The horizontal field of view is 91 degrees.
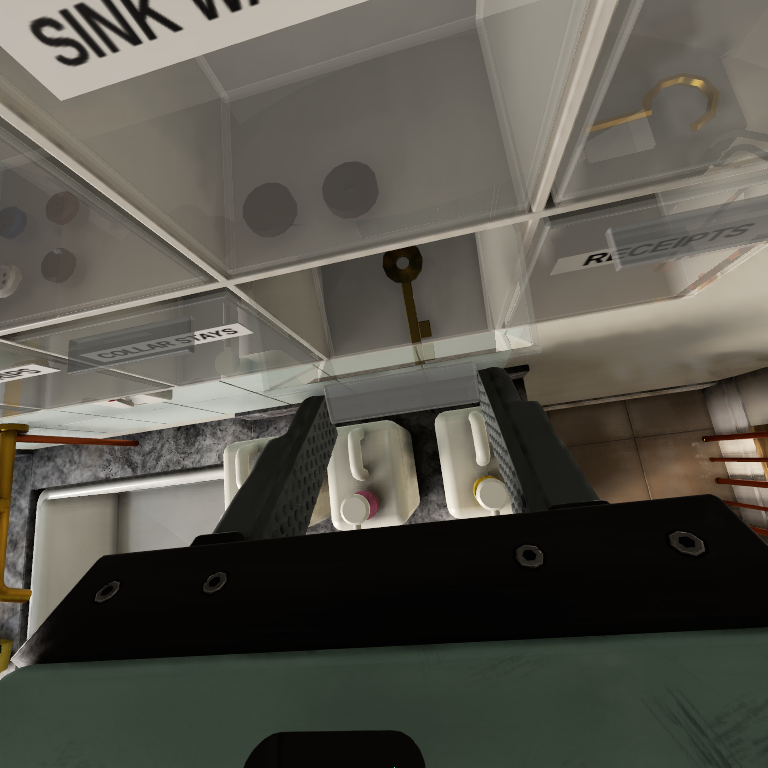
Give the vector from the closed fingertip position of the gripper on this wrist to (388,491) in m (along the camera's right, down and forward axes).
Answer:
(-0.001, 0.162, 0.436)

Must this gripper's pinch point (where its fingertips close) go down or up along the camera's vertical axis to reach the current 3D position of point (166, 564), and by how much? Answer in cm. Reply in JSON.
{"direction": "down", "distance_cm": 2.5}

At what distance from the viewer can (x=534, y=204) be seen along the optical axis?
0.386 feet

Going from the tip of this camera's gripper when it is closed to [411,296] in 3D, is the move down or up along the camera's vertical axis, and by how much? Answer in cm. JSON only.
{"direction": "up", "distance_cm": 6.0}

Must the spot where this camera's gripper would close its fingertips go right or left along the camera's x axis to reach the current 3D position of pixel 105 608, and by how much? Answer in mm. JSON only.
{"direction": "left", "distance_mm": 54}

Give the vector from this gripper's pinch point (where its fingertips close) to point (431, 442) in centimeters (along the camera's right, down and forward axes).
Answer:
(9.5, 11.9, 65.5)

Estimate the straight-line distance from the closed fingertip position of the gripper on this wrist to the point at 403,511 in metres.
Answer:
0.472

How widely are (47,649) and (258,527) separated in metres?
0.040

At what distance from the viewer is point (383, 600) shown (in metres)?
0.053

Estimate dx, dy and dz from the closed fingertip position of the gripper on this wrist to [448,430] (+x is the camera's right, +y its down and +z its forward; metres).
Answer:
(0.094, 0.066, 0.437)

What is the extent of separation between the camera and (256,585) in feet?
0.196

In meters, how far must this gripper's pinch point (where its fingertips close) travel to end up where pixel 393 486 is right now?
0.463

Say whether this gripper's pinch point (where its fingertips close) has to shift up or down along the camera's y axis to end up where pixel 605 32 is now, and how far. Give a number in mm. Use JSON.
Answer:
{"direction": "up", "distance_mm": 74}

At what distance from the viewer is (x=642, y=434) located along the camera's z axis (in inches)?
59.25

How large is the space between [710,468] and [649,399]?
32.7 cm

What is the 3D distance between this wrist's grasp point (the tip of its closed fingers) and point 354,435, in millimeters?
432

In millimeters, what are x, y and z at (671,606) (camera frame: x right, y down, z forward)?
(34, 27, 44)

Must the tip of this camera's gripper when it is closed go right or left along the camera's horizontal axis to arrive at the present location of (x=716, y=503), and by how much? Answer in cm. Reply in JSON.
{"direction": "right", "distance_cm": 4.1}

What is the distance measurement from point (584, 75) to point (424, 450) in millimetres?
760

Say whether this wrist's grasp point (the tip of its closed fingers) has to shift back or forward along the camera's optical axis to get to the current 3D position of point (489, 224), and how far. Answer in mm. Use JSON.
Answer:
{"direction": "back", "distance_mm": 29}
